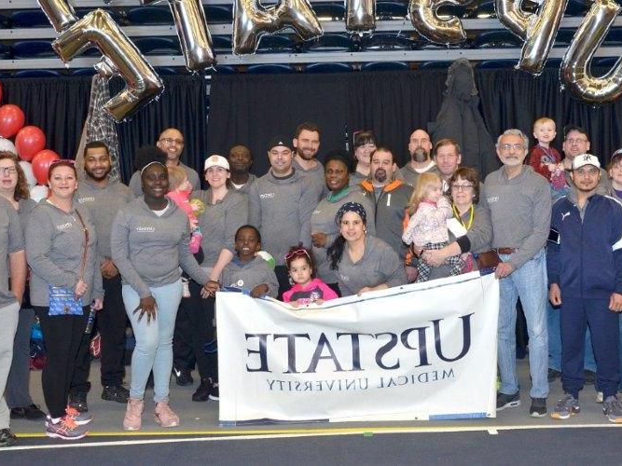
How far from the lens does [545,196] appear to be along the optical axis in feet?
18.2

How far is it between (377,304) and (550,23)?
322cm

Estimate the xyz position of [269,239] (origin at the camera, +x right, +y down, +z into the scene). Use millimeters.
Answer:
(-290, 50, 6406)

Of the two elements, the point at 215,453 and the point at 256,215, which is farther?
the point at 256,215

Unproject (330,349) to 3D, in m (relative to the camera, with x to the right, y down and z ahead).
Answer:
(0.12, 0.71, 5.47)

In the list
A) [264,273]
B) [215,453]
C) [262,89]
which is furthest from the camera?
[262,89]

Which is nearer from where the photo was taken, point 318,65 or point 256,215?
point 256,215

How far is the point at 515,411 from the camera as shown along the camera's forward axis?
226 inches

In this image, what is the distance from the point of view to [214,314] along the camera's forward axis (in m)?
6.44

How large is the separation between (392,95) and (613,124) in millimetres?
2019

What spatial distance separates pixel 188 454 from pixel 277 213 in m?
1.99

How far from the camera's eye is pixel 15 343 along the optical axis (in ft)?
19.3

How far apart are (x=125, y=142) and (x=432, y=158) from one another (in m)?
2.88

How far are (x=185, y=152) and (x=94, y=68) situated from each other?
1.11 metres

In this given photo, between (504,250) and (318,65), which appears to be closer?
(504,250)

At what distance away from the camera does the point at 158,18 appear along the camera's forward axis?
26.4 feet

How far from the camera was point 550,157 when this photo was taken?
6.75 m

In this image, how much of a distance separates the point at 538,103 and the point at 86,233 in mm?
4395

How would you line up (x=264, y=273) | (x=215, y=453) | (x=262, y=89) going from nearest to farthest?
(x=215, y=453) → (x=264, y=273) → (x=262, y=89)

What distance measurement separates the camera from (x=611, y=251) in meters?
5.43

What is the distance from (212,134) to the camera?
26.6ft

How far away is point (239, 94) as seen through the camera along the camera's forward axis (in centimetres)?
814

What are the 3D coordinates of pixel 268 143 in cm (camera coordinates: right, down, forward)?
(-38, -81, 811)
